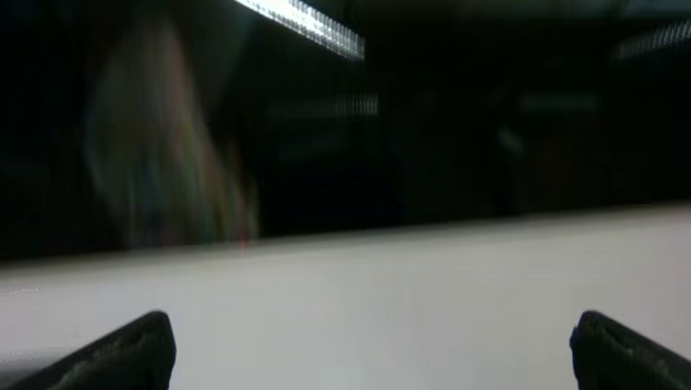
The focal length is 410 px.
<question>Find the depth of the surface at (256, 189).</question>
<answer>1.90 meters</answer>
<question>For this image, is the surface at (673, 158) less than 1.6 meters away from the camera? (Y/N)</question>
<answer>N</answer>
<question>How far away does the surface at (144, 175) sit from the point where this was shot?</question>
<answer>1.85 meters</answer>
